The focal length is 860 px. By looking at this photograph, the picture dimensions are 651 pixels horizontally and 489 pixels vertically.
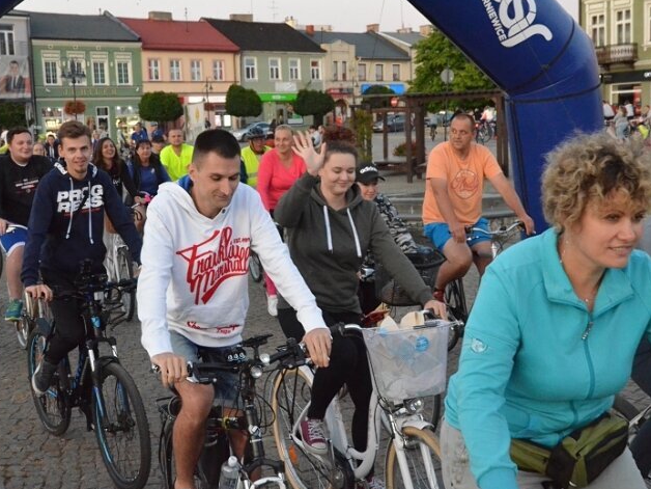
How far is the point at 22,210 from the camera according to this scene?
300 inches

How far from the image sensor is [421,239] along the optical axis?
826 centimetres

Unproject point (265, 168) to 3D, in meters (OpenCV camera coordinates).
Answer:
(-0.65, -0.83, 9.39)

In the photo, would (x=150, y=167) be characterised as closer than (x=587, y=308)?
No

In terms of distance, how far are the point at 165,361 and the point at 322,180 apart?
1.67m

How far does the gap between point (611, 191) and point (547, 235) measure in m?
0.24

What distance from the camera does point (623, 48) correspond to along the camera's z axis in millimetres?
53945

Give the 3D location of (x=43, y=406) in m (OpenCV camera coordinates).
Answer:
(-1.90, 1.09, 5.75)

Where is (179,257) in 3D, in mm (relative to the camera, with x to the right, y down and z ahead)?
(-629, 58, 3708)

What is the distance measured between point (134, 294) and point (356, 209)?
16.5ft

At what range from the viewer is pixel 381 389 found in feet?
11.3

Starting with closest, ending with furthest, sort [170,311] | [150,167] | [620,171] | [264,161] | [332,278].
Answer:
[620,171], [170,311], [332,278], [264,161], [150,167]

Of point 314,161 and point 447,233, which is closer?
point 314,161

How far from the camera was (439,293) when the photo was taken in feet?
23.9

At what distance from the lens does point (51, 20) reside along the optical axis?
6766 cm

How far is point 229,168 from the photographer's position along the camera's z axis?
3583 mm

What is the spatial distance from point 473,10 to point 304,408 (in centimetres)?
399

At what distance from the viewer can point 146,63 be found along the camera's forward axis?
235ft

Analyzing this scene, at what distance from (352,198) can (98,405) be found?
73.0 inches

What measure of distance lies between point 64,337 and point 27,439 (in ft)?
3.23

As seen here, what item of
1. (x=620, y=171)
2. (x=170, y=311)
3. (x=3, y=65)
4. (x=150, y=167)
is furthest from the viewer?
(x=3, y=65)

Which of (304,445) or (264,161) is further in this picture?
(264,161)

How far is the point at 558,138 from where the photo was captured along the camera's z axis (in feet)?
24.7
